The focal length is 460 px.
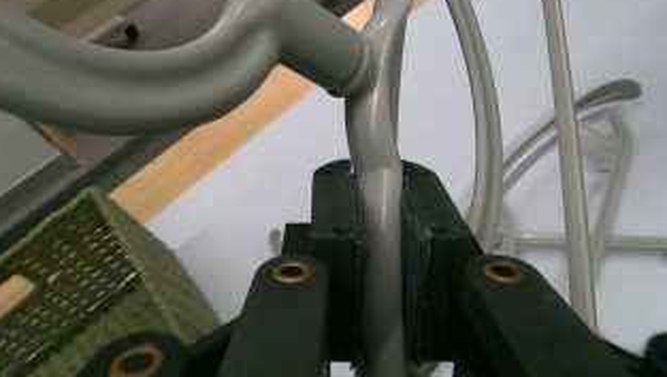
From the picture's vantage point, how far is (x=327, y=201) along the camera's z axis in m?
0.090

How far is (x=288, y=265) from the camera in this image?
0.074 m

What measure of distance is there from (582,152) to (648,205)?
6.8cm

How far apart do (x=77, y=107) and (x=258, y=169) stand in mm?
421

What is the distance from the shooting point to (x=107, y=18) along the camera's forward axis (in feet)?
4.257

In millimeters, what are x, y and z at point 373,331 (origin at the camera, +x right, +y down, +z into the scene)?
(8, 27, 88)

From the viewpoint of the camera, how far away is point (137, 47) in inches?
67.81

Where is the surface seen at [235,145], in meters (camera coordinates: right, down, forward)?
(-0.113, -0.049, 0.529)

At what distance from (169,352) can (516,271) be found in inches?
2.06

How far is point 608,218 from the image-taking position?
1.198ft

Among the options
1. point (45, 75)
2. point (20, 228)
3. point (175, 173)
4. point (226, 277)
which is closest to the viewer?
point (45, 75)

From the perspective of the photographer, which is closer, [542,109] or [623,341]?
[623,341]

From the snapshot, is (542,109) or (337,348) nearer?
(337,348)

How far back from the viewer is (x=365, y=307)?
3.50 inches

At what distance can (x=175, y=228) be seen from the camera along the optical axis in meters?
0.460

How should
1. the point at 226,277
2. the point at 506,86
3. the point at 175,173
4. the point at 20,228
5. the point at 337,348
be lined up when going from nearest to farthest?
the point at 337,348 → the point at 226,277 → the point at 506,86 → the point at 175,173 → the point at 20,228

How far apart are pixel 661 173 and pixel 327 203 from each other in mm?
403

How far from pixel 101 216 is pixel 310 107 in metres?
0.245

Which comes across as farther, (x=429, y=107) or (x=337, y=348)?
(x=429, y=107)

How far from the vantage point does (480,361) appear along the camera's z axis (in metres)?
0.071

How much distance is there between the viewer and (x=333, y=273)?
80mm

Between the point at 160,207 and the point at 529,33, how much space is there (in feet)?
1.469

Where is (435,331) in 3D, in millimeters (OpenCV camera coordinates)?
(18, 25, 83)
